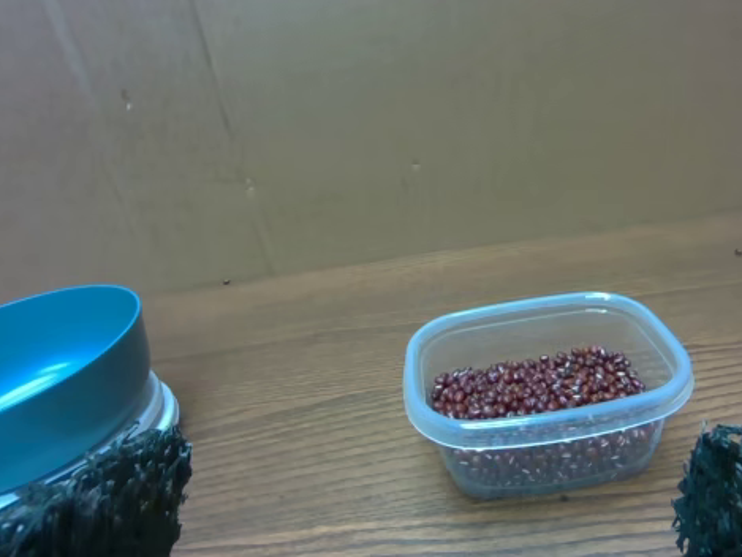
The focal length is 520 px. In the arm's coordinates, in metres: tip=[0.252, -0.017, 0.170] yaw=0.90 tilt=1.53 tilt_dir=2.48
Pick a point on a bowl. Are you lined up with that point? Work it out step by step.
Bowl: pixel (43, 358)
Going straight down, the gripper lands: below the picture
Offset right in the picture ≈ -0.330 m
Offset up in the picture ≈ 0.252 m
Picture right, in the arm's axes = (cos(yaw), sin(yaw)) = (cos(0.90), sin(0.90)) = (0.622, 0.783)
Picture up, in the arm's axes = (-sin(yaw), cos(yaw)) = (-0.783, 0.622)
Move = offset right × picture right + offset up × picture up = -0.330 × (0.622, 0.783) + 0.252 × (-0.783, 0.622) = (-0.403, -0.102) m
New position = tip + move = (0.252, -0.017) + (-0.403, -0.102) = (-0.151, -0.119) m
Length of the move = √((-0.403)² + (-0.102)²) = 0.416 m
Lined up (within 0.02 m)? 0.416 ≥ 0.02, so no
